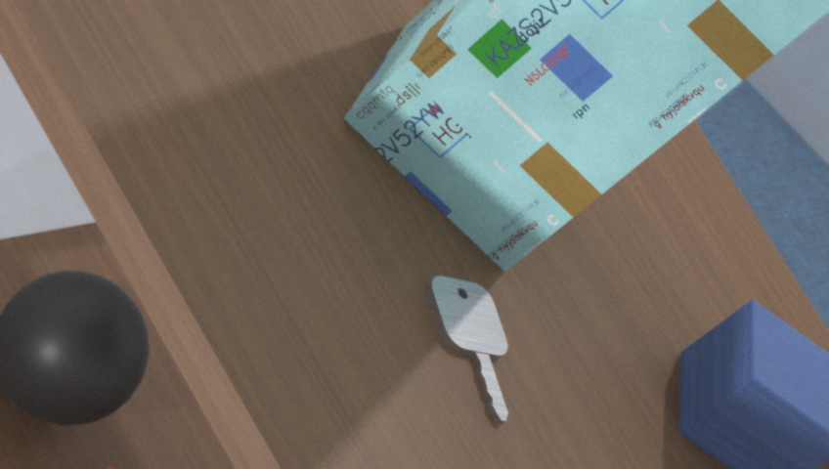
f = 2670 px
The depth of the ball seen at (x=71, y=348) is 971 mm.
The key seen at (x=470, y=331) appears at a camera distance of 798 mm.
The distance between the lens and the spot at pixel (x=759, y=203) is 3461 mm.
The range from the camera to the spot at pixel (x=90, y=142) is 737 mm.
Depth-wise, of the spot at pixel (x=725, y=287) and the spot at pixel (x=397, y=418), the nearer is the spot at pixel (x=397, y=418).
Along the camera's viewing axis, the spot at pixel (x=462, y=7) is 797 mm out.
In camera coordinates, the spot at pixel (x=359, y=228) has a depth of 796 mm.
